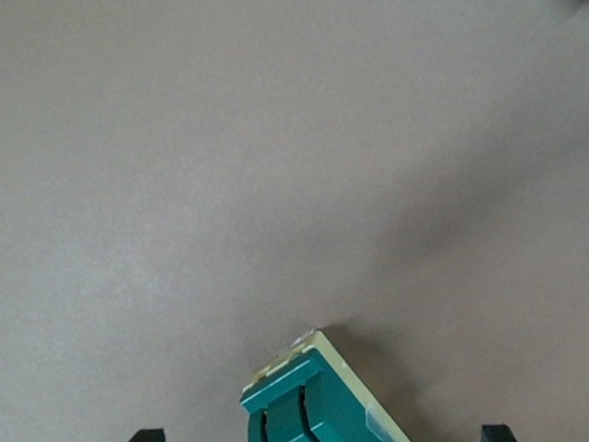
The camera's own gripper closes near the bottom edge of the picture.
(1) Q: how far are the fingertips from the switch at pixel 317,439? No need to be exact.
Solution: 0.06 m in a straight line.
